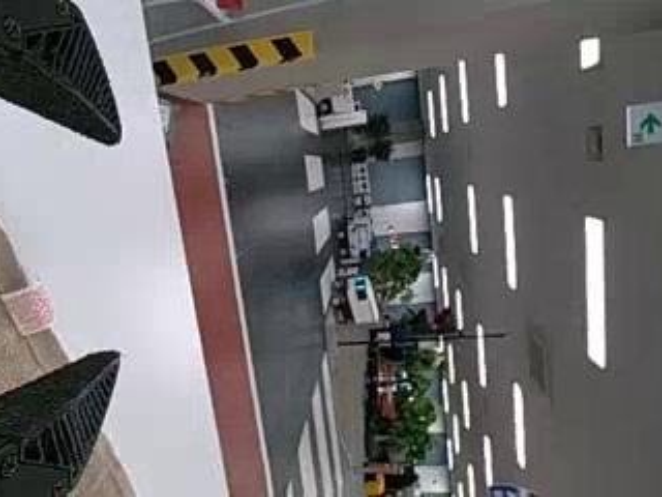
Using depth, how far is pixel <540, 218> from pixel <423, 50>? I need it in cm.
349.6 cm

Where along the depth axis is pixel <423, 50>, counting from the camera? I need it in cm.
215.2 cm

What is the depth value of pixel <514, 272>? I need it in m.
6.130 m

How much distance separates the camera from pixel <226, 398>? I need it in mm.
2699 mm

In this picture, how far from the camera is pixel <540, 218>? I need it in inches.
199.3 in

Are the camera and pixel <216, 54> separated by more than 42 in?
yes

